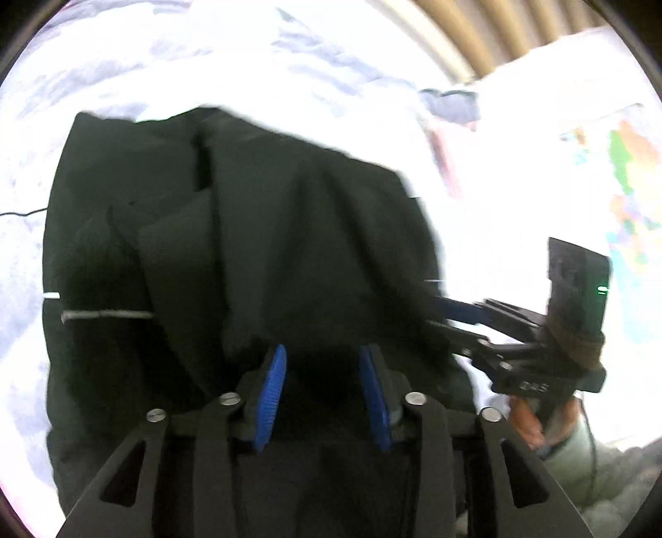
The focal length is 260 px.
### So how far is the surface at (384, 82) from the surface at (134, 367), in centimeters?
Approx. 86.5 centimeters.

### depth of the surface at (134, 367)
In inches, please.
Approx. 5.2 inches.

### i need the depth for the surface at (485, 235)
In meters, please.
Approx. 0.602 meters.

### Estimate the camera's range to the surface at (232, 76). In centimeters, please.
Approx. 28.2 centimeters.

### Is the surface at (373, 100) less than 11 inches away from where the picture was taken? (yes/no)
No.

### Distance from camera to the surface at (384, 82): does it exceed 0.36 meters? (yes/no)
Yes.

